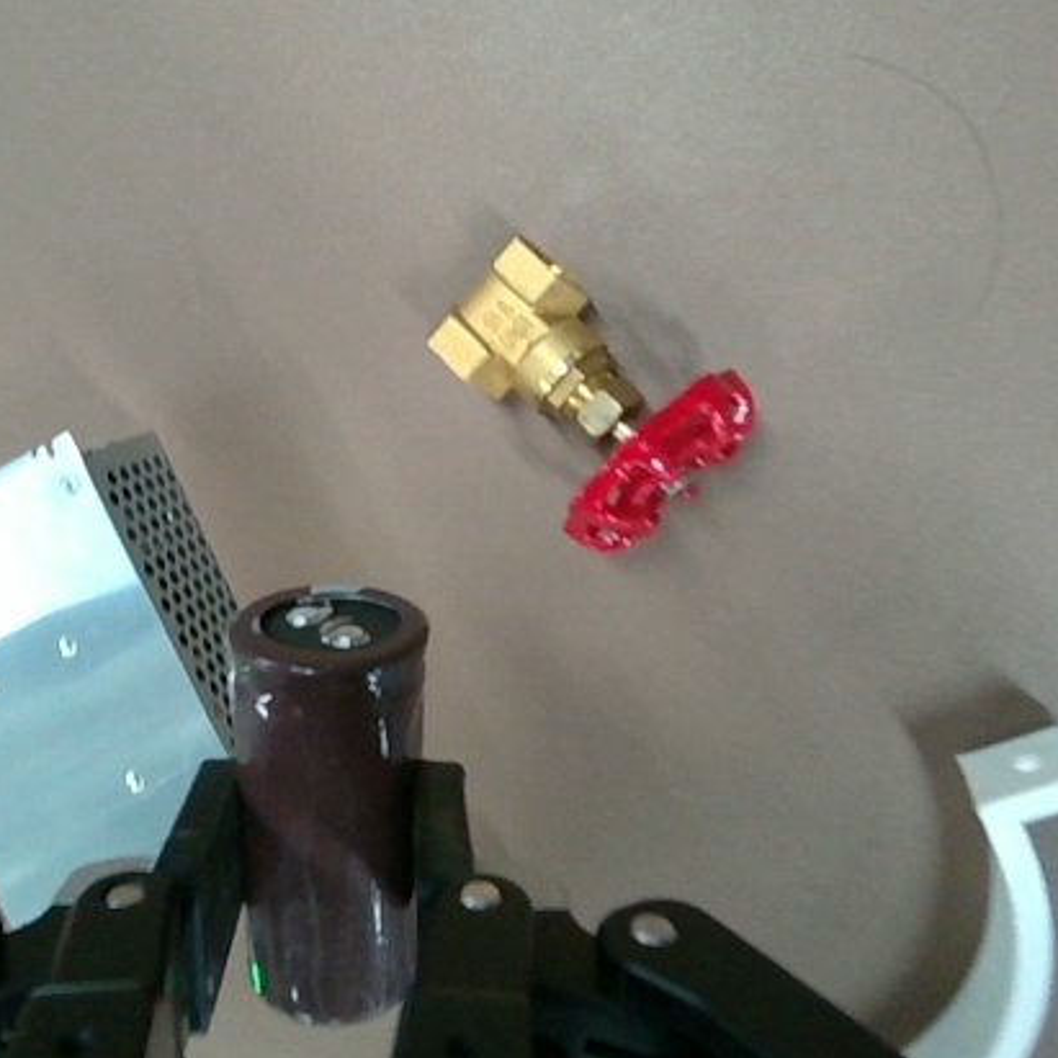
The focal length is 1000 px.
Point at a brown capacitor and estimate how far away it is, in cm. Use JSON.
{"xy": [325, 657], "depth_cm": 14.4}
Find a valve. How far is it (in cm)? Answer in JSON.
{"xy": [521, 338], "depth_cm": 23.5}
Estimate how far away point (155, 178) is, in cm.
27.9
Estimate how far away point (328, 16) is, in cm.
25.7
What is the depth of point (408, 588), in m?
0.282
